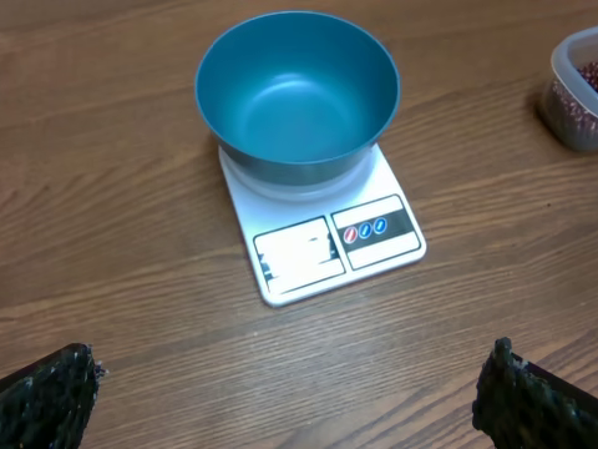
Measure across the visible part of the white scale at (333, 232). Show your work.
Actual span ≈ 15.1 cm
Edges: (242, 230), (396, 181)
Span in the image = √((396 − 242)² + (230 − 181)²) = 162 px
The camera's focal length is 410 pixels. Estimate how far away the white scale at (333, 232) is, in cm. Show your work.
Depth = focal length × actual span / span in the image = 410 × 15.1 / 162 = 38.2 cm
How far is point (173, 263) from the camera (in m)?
0.37
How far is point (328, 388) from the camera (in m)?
0.32
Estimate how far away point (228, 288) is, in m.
0.36
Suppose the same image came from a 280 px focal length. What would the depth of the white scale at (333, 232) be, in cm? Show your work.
Depth = focal length × actual span / span in the image = 280 × 15.1 / 162 = 26.1 cm
